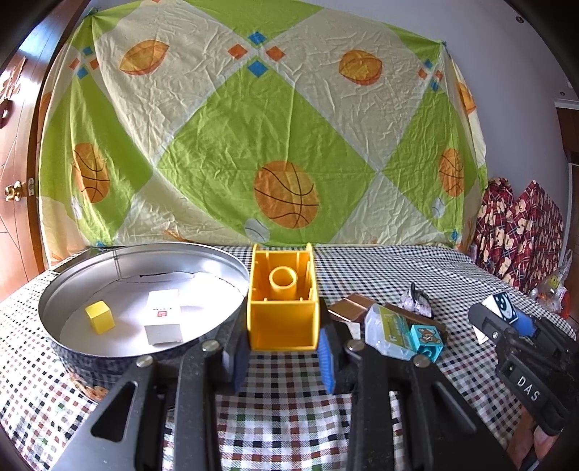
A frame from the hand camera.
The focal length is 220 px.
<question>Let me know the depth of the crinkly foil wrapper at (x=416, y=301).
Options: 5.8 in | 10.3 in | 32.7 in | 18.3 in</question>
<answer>10.3 in</answer>
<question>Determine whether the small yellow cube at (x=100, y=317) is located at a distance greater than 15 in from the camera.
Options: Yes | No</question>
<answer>No</answer>
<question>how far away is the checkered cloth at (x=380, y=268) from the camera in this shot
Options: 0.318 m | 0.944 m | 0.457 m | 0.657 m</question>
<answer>0.457 m</answer>
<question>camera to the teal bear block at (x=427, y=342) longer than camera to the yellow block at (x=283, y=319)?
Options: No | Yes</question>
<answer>Yes</answer>
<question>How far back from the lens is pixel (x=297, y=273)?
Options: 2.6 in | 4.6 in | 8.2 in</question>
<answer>4.6 in</answer>
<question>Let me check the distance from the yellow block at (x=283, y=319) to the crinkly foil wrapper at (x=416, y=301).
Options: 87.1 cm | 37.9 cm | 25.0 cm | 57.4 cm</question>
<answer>25.0 cm</answer>
